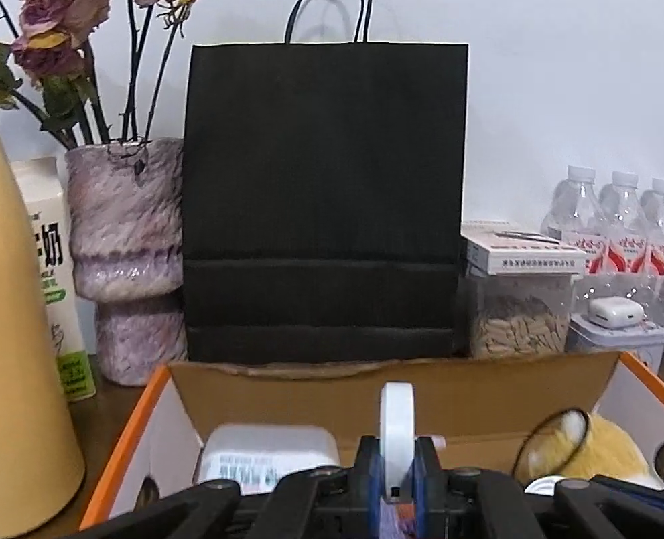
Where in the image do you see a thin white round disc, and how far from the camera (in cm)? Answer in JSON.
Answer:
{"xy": [396, 423], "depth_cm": 12.9}

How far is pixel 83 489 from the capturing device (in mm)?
305

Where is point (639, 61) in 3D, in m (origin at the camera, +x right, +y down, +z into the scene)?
(0.366, -0.274, 0.493)

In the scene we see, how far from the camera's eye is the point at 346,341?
456 mm

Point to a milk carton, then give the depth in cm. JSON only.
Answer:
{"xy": [53, 276], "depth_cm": 40.8}

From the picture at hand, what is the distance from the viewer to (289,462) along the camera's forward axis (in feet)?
0.67

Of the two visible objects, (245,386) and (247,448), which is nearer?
(247,448)

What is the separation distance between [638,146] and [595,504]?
1.926 ft

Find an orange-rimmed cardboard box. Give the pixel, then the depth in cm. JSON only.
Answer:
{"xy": [116, 454], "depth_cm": 21.9}

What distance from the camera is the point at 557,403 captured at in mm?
326

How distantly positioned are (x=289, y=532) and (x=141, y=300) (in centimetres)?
41.9

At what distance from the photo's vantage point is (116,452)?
222 millimetres

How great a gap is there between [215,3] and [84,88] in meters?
0.19

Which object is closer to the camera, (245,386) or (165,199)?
(245,386)

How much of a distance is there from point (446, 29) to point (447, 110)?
0.521ft

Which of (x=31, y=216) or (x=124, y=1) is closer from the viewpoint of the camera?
(x=31, y=216)

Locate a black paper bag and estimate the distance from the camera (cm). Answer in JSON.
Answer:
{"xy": [323, 195], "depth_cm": 43.3}

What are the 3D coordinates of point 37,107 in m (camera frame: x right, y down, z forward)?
(-0.287, -0.163, 0.404)

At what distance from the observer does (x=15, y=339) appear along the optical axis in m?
0.26

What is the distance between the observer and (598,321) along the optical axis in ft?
1.50

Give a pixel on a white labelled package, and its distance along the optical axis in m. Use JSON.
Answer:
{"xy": [267, 454], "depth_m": 0.208}

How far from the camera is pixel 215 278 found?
0.45m

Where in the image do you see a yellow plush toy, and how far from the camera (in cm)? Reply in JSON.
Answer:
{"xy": [602, 442], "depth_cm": 20.7}
